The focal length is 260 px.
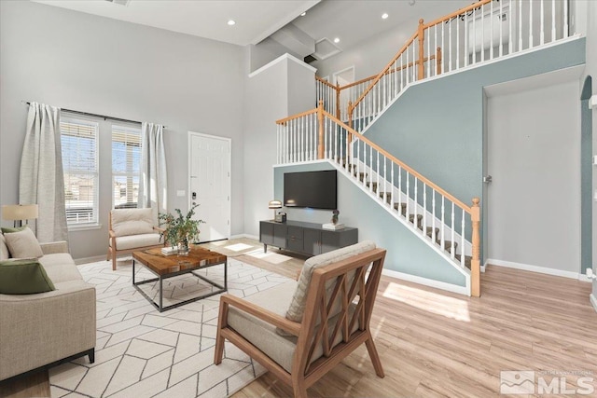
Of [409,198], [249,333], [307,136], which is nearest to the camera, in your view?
[249,333]

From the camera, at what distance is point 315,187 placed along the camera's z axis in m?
4.99

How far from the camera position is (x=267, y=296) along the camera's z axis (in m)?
1.82

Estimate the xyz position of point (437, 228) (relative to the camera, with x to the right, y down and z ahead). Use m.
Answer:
(2.23, 0.48, 4.22)

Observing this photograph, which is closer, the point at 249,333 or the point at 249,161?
the point at 249,333

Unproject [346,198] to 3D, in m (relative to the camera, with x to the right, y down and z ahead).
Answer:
(0.82, -0.02, 4.49)

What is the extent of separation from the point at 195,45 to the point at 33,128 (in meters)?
3.47

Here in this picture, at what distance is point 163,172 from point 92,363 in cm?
404

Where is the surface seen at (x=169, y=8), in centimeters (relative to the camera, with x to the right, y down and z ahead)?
(-235, -346, 479)

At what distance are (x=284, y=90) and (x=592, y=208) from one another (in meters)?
5.38

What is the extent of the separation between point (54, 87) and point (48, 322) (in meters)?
4.39

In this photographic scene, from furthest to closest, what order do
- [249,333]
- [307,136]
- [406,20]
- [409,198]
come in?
[406,20] → [307,136] → [409,198] → [249,333]

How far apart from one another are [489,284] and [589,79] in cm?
272

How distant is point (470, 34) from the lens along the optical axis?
5.27 meters

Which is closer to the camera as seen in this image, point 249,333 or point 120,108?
point 249,333

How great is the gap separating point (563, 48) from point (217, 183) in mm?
6271

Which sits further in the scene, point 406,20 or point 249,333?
point 406,20

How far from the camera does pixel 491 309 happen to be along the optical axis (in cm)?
273

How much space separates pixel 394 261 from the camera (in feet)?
12.4

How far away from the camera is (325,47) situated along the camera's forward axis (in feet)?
24.8

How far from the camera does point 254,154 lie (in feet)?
21.7

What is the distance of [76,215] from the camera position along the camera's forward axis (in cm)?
454

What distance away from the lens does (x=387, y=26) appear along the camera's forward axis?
657 centimetres
